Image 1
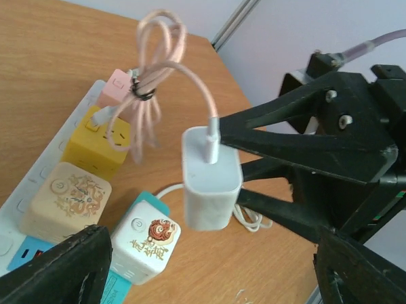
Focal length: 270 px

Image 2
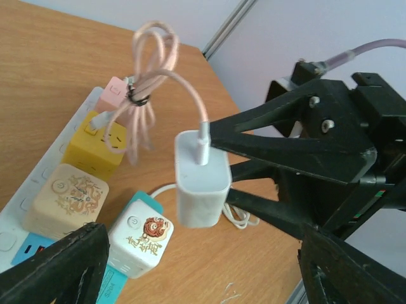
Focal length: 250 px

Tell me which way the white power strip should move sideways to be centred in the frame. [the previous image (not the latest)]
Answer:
right
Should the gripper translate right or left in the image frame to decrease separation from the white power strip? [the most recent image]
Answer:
left
